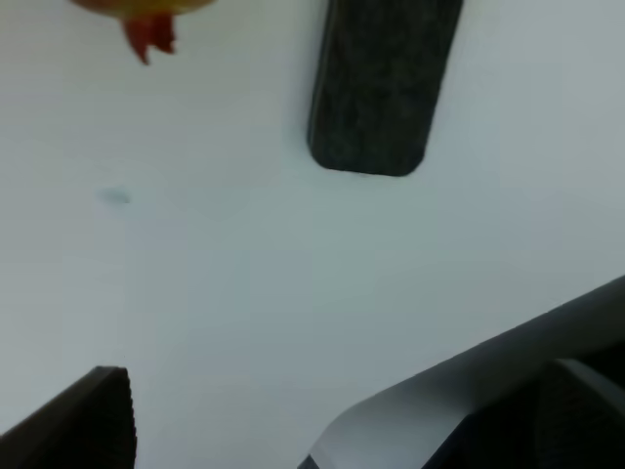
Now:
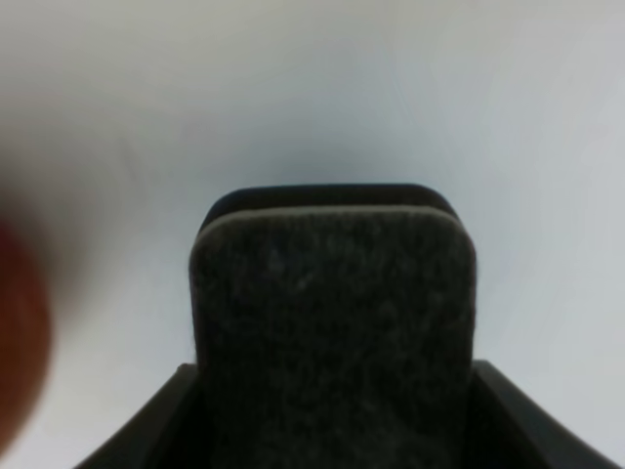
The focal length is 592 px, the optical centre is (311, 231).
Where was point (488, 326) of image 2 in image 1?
[503, 50]
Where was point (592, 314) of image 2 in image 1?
[572, 56]
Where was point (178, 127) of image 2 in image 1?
out of view
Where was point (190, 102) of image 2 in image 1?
out of view
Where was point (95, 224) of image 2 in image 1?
out of view
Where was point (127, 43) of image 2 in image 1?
out of view
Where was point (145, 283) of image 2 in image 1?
out of view
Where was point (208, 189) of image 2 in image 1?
out of view
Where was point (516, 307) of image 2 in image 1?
[525, 38]
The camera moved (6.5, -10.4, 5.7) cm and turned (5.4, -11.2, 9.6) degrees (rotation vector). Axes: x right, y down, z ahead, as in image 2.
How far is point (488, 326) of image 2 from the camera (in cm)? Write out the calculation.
Match in image 1: (503, 50)
Lens distortion: small
Without the rotation = (503, 50) rotated by (-5.4, 11.2, -9.6) degrees = (602, 57)
Shift in y = 57 - 326 = -269 px
Pixels from centre = 57 - 231 = -174 px
Depth = (focal length · move down - pixels from centre · move ahead) / shift = (592 · (-10.4) - (-174) · 5.7) / (-269) = (-6156.8 - (-991.8)) / (-269) = -5165 / (-269) = 19.2 cm
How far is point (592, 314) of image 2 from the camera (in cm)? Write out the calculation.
Match in image 1: (572, 56)
Lens distortion: small
Without the rotation = (572, 56) rotated by (-5.4, 11.2, -9.6) degrees = (682, 46)
Shift in y = 46 - 314 = -268 px
Pixels from centre = 46 - 231 = -185 px
Depth = (focal length · move down - pixels from centre · move ahead) / shift = (592 · (-10.4) - (-185) · 5.7) / (-268) = (-6156.8 - (-1054.5)) / (-268) = -5102.3 / (-268) = 19.0 cm
